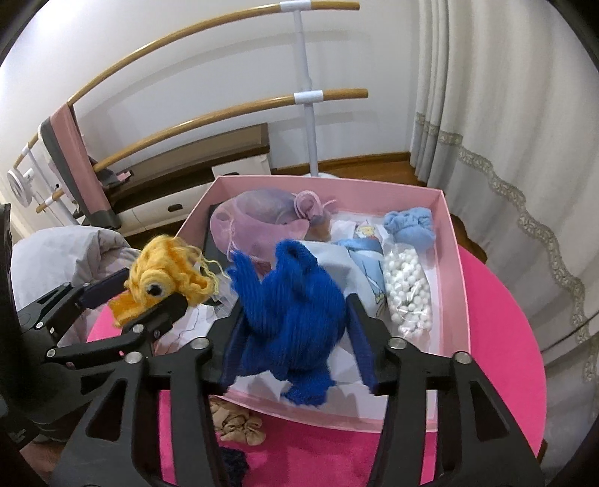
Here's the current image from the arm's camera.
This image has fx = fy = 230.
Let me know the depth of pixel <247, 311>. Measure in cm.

That's 9.7 cm.

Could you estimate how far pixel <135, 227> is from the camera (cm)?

Estimated at 129.5 cm.

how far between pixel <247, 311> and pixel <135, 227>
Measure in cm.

Roughly 162.1 cm in a straight line.

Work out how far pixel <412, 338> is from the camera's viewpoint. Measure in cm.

I'd say 12.6 cm.

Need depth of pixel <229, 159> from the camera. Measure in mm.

About 1115 mm.

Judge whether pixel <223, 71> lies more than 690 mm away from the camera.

Yep

